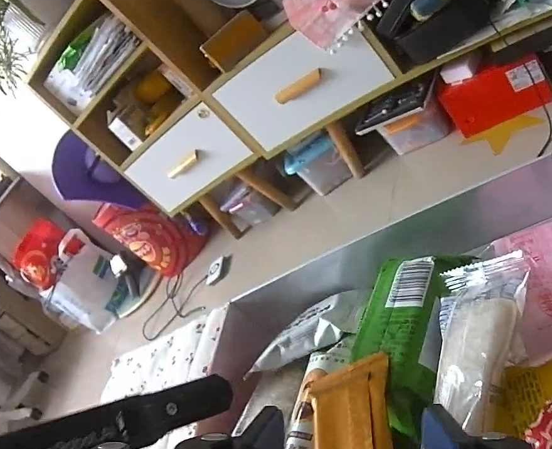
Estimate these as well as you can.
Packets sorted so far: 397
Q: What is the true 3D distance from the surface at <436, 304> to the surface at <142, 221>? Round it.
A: 140 cm
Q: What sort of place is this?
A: It looks like a room in a home, with a wooden cabinet and storage boxes on a pale floor.
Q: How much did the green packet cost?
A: Can't tell from the photo.
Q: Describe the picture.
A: A gripper is held over a container of assorted packets, with a wooden cabinet with white drawers, plastic storage boxes and red bags in the background.
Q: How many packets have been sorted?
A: 397 packets
